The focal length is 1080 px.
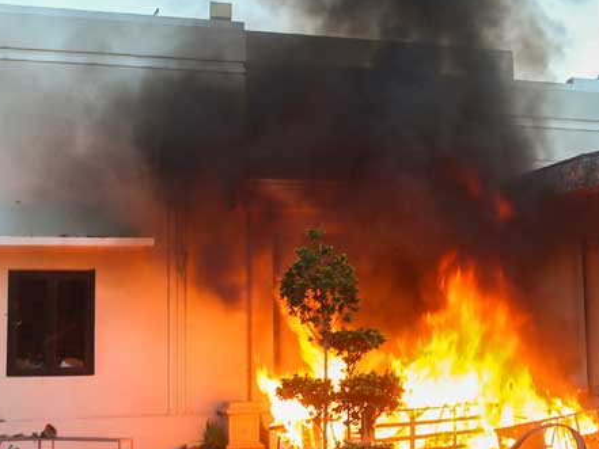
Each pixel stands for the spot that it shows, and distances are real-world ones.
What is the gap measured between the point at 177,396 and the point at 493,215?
544cm

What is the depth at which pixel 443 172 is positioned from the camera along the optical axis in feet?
53.1

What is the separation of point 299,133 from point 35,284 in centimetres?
423

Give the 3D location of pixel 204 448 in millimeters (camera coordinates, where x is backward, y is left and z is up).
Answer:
(-15409, 1284, -3099)

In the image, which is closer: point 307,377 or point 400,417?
point 307,377

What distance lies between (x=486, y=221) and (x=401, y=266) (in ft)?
4.96

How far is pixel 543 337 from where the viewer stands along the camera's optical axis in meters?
17.8

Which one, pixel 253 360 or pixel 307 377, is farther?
pixel 253 360

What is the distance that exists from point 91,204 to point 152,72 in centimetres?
215

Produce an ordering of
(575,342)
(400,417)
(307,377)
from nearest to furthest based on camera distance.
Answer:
1. (307,377)
2. (400,417)
3. (575,342)

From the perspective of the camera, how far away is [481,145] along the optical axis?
16506mm

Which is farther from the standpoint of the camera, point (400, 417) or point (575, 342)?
point (575, 342)

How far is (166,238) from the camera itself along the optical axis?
15961 mm

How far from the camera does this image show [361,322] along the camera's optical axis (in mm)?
16925

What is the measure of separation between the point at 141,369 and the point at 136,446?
1060mm

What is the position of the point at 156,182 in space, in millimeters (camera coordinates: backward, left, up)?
(-15825, 2002, 608)

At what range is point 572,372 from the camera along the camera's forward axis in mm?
18041

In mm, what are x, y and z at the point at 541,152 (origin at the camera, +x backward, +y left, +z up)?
(-18354, -4179, 1245)

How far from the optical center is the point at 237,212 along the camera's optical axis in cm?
1599

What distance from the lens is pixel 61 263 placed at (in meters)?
15.5

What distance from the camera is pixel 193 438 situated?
51.6ft

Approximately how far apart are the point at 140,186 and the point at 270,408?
145 inches

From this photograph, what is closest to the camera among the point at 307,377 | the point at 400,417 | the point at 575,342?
the point at 307,377
